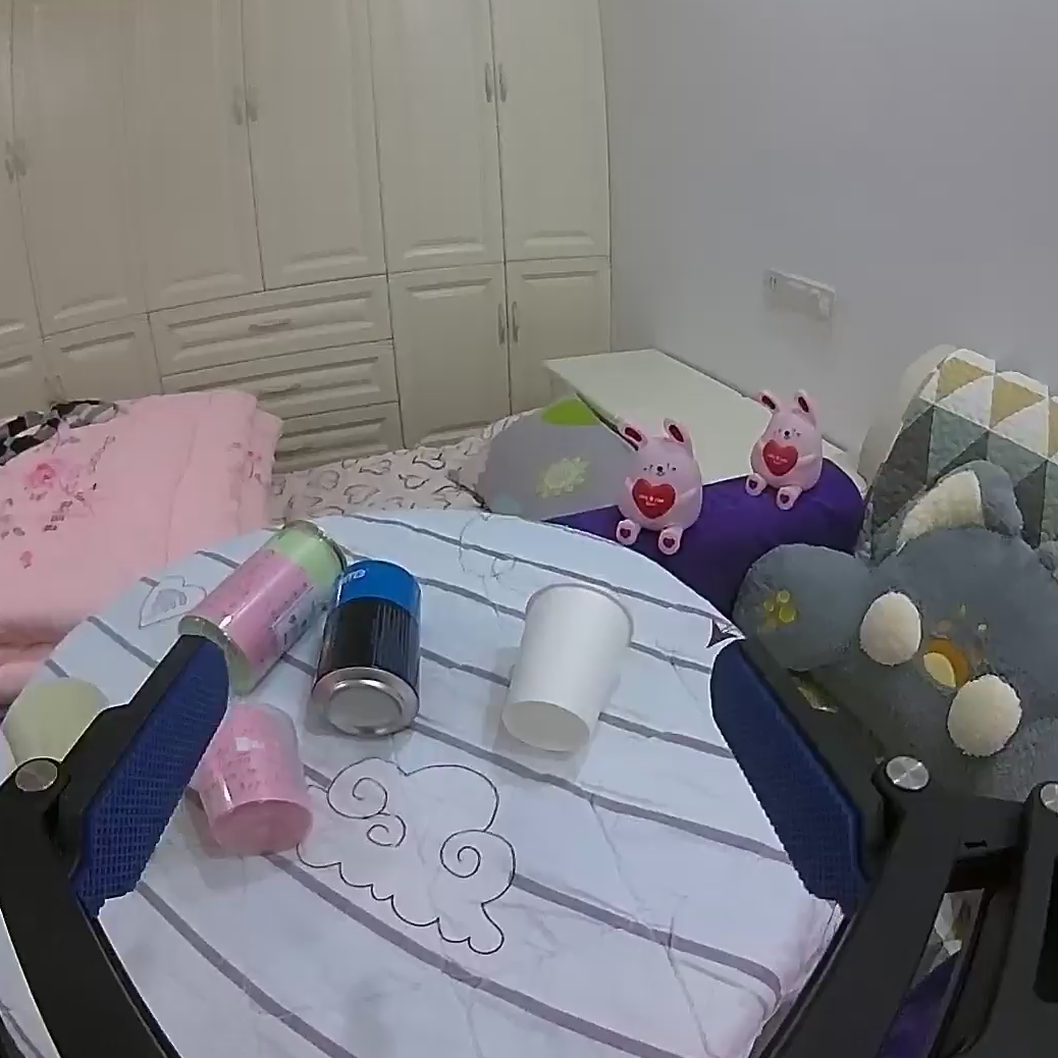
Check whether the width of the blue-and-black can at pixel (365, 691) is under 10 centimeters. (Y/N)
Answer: Y
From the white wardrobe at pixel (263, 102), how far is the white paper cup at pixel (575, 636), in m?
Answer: about 1.894 meters
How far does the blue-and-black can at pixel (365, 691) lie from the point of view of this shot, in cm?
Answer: about 34.5 centimeters
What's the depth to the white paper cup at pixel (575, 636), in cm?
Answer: about 35.7 centimeters
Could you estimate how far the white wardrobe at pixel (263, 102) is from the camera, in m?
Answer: about 1.622 meters
